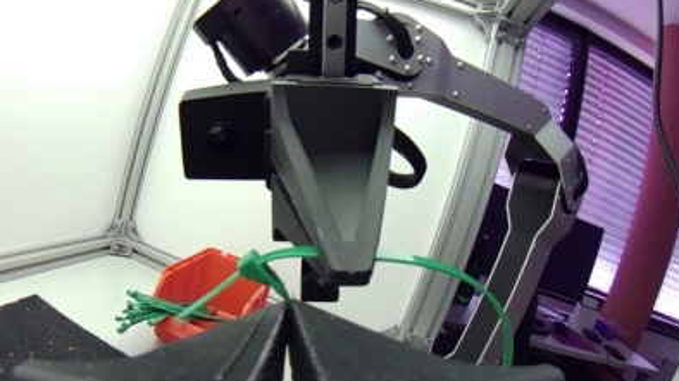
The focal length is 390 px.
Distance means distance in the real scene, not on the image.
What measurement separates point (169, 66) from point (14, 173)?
0.443m

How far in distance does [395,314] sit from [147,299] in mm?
522

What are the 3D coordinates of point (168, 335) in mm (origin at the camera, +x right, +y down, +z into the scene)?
(-253, 218, 517)

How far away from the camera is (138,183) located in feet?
2.785

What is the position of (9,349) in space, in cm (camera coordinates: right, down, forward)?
(-40.6, 19.9, 32.8)

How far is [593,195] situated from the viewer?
2.293 metres

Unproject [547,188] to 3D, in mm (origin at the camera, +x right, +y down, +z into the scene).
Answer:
(213, -4, 361)

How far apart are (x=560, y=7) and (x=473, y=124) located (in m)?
2.051

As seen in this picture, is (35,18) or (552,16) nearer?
(35,18)

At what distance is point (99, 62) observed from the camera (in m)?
0.641

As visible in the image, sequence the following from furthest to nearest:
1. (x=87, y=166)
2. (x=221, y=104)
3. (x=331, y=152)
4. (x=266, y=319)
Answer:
(x=87, y=166) → (x=221, y=104) → (x=331, y=152) → (x=266, y=319)

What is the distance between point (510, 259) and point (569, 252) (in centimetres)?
161.2

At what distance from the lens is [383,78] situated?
26.4 centimetres

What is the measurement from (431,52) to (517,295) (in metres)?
0.242

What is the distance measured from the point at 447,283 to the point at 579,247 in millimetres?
1299

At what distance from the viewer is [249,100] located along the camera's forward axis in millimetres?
181

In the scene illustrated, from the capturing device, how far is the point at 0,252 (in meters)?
0.492

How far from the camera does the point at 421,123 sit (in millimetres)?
794

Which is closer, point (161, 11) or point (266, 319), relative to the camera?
point (266, 319)

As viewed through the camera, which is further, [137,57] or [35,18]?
[137,57]

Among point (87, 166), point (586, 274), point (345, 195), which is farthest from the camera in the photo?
point (586, 274)

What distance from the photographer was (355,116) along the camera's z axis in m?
0.146

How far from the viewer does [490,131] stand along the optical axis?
750 mm
